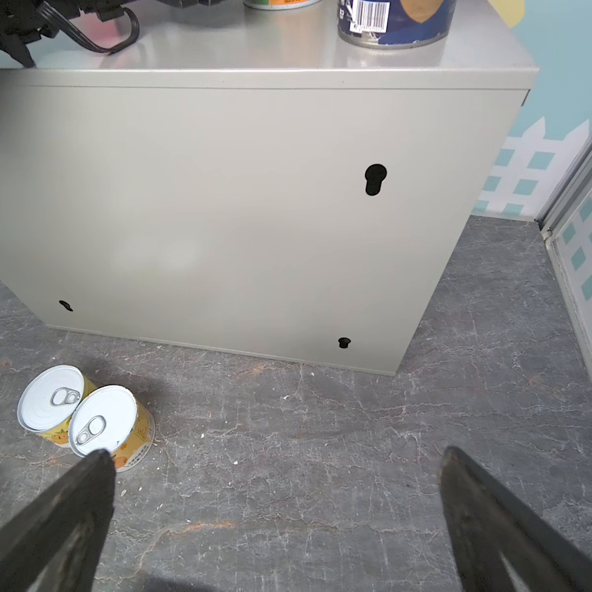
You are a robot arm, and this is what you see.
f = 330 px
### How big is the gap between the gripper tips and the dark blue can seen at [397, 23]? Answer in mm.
approximately 225 mm

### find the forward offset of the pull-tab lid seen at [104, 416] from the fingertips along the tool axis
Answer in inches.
approximately 8.3 in

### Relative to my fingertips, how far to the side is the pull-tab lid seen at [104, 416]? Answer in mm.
190 mm to the left

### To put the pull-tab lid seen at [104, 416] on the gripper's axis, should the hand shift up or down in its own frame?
down

